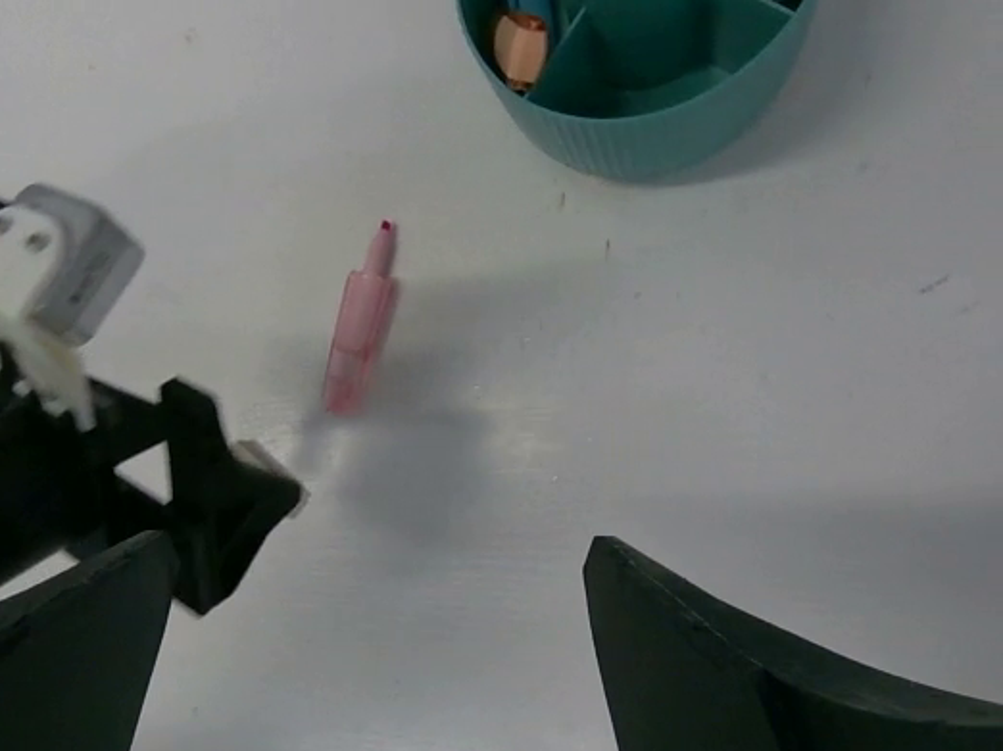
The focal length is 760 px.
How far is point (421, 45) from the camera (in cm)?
43.0
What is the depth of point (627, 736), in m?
0.124
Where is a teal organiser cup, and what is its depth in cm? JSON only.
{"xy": [650, 85], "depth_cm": 35.6}
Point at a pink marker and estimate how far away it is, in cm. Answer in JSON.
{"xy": [369, 298], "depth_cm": 43.1}
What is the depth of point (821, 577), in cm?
35.9
